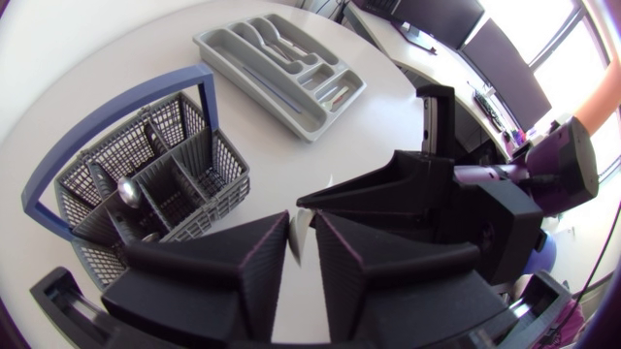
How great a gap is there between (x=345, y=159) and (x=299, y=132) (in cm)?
11.7

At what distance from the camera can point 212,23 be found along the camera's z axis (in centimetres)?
53.1

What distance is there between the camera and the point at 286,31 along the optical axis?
566 millimetres

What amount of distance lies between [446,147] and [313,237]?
0.271m

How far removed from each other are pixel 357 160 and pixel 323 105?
14.4 centimetres

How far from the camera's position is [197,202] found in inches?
8.77

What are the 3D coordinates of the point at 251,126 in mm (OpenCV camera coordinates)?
(-93, -59, 402)

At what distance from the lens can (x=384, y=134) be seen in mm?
521

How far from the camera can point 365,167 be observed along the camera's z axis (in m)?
0.447

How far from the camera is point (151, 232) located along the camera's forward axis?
246 millimetres

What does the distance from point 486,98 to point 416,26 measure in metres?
0.873

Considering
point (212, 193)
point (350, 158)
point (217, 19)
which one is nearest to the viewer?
point (212, 193)

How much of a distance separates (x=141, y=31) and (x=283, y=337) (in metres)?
0.793

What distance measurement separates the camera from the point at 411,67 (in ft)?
2.763

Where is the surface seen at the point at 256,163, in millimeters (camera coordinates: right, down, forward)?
(-76, 9, 370)

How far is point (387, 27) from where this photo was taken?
3.373 feet

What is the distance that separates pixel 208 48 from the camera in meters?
0.389

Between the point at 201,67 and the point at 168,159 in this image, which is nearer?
the point at 201,67

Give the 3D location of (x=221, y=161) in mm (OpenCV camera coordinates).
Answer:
(-106, 4, 279)

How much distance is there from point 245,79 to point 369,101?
1.121 feet

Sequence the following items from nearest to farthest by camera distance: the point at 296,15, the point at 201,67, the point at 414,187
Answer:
the point at 414,187 < the point at 201,67 < the point at 296,15

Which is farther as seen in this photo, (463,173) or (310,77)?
(310,77)
